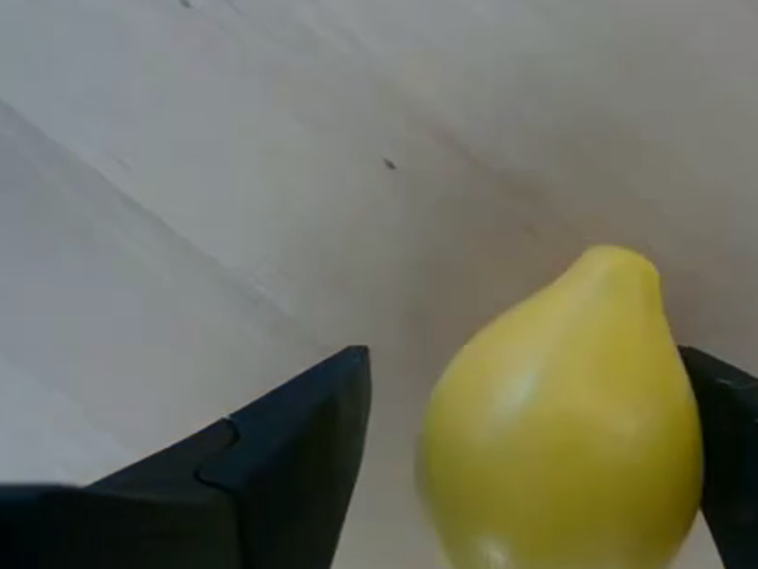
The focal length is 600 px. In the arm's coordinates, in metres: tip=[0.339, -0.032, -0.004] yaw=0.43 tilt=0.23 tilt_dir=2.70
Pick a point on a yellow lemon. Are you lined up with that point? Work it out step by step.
Yellow lemon: pixel (560, 428)
Where the gripper would land: (524, 372)
Offset right in the picture ≈ 0.007 m
Offset up in the picture ≈ 0.003 m
Picture right, in the arm's axes = (cos(yaw), sin(yaw)) = (cos(0.43), sin(0.43)) = (0.909, 0.417)
Picture up, in the arm's axes = (-sin(yaw), cos(yaw)) = (-0.417, 0.909)
Move = offset right * picture right + offset up * picture up = 0.007 * (0.909, 0.417) + 0.003 * (-0.417, 0.909) = (0.005, 0.006) m
New position = tip + move = (0.339, -0.032) + (0.005, 0.006) = (0.344, -0.026) m
Length of the move = sqrt(0.005^2 + 0.006^2) = 0.008 m
Lined up (within 0.02 m)? 0.008 < 0.02, so yes
